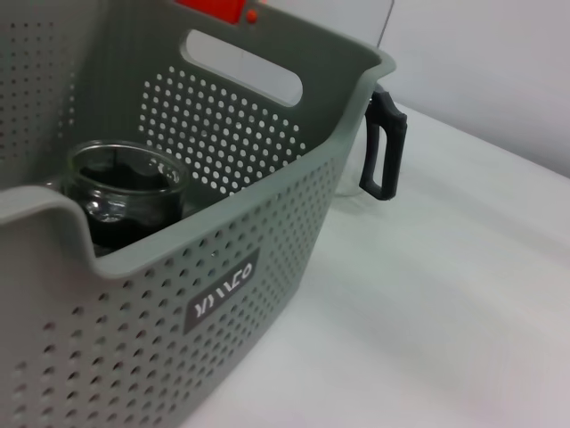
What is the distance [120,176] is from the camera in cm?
37.1

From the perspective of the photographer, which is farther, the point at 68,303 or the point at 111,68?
the point at 111,68

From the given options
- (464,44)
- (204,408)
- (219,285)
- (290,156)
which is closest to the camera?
(219,285)

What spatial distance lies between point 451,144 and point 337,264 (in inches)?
17.26

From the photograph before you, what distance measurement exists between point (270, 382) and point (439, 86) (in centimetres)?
70.6

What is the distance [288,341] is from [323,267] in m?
0.105

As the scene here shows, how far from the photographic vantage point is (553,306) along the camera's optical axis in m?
0.520

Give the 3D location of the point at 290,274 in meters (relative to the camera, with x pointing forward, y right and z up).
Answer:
(0.364, 0.008, -0.038)

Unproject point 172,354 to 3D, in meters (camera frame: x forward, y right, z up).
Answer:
(0.244, -0.048, -0.061)

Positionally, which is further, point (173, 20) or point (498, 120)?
point (498, 120)

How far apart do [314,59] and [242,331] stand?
198 mm

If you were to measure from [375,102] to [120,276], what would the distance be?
1.377 ft

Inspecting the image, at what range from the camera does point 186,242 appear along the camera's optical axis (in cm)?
19.2

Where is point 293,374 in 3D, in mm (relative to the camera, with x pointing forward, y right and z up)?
(364, 10, -105)

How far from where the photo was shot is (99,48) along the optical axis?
0.445 meters

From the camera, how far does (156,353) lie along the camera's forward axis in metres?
0.232

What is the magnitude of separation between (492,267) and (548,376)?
0.472 ft

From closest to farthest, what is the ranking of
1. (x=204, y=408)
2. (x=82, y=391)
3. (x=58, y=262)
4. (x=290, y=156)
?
(x=58, y=262)
(x=82, y=391)
(x=204, y=408)
(x=290, y=156)

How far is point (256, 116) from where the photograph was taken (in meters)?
0.429

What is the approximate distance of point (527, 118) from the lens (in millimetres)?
866

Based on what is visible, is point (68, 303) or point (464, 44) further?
point (464, 44)

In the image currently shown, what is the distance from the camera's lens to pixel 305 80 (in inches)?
15.63

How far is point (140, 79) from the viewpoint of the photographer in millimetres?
462
